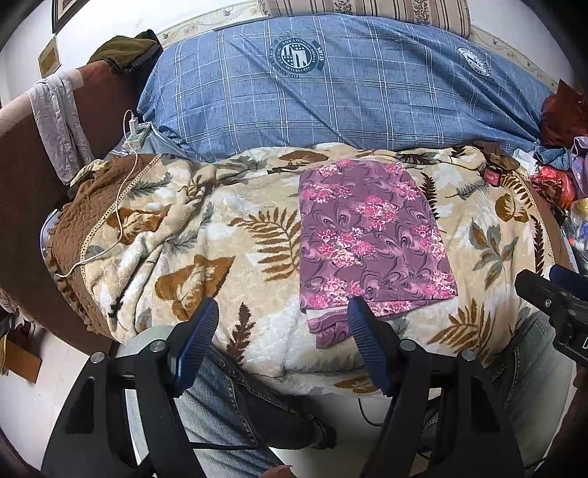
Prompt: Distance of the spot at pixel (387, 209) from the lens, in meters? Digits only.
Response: 0.310

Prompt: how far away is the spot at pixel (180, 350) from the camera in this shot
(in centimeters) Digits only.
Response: 7.0

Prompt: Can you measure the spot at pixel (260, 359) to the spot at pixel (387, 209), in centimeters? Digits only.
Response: 28.1

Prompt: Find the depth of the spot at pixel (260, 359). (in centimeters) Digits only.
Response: 27.6

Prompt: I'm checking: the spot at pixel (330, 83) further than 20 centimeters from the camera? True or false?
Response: true

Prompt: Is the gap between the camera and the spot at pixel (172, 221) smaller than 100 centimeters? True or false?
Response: true

